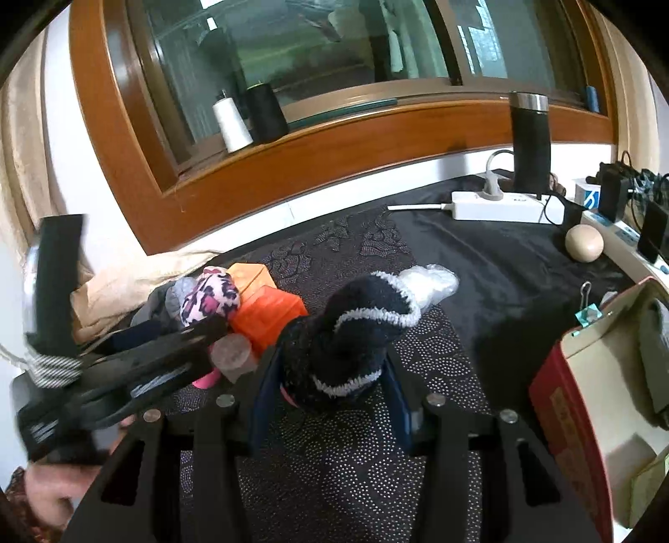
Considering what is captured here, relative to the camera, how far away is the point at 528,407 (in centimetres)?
12.7

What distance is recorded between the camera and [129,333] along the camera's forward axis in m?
0.170

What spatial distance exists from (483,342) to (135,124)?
0.617m

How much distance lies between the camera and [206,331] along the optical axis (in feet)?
0.496

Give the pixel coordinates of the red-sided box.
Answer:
[573,401]

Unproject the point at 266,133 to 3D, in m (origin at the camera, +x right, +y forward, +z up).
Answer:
(-0.105, 0.368, 0.253)

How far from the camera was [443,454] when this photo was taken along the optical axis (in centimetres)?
5.1

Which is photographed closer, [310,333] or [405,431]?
[405,431]

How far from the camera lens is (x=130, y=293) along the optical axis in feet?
1.314

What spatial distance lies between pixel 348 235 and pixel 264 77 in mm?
1222

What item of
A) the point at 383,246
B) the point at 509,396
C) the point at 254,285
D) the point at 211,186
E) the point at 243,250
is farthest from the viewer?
the point at 243,250

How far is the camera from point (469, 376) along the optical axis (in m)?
0.164

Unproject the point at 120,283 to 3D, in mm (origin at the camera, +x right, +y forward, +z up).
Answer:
(-423, 395, 3)

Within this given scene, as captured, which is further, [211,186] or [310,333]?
[211,186]

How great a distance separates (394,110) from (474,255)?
0.981 feet

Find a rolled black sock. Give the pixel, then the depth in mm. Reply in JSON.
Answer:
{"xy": [356, 330], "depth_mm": 92}

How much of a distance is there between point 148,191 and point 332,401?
0.498 m

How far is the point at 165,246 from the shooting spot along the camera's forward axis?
1.477ft

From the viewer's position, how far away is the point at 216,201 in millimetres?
422
